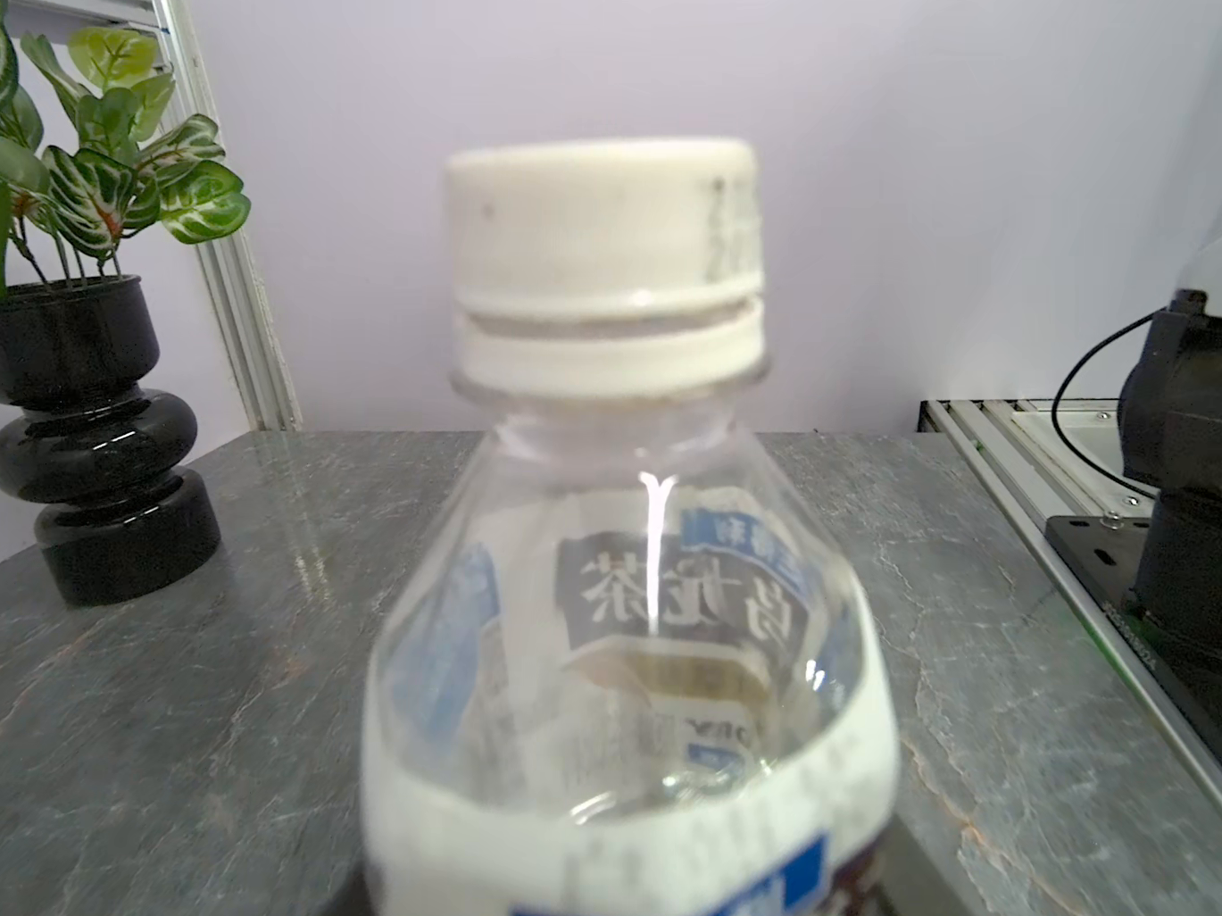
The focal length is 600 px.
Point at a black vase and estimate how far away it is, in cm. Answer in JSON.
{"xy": [54, 347], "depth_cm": 32.9}
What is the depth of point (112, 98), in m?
0.311
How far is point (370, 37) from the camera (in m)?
0.559
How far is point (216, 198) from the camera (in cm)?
37.7
